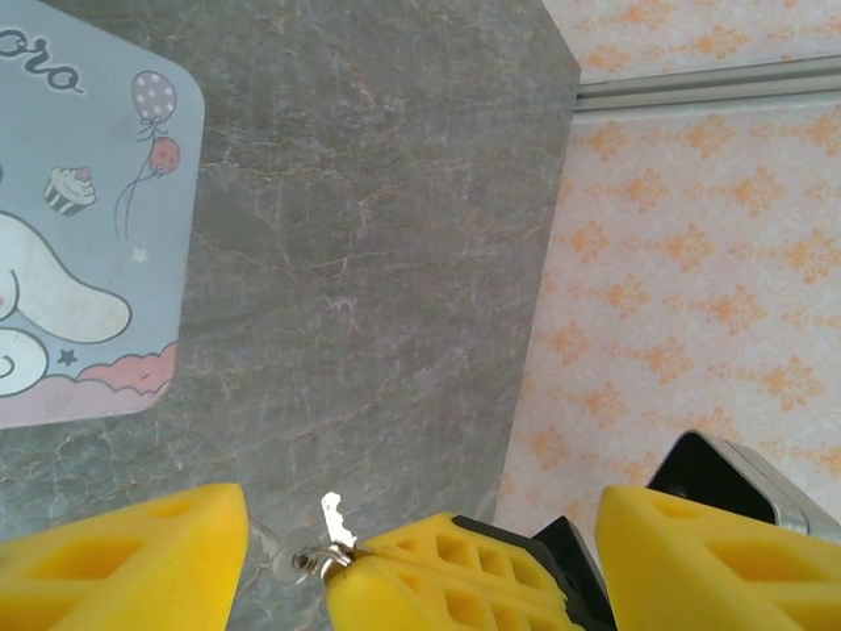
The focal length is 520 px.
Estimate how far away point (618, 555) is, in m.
0.086
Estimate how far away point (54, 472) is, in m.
0.240
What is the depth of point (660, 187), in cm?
66.3
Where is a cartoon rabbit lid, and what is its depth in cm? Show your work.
Pixel: (103, 117)
Opposite edges: (101, 32), (101, 414)
Size in pixels = 414 - 32 = 382 px
True size ≈ 12.7 cm
Distance from the camera = focal length · true size / size in pixels = 520 · 12.7 / 382 = 17.3 cm
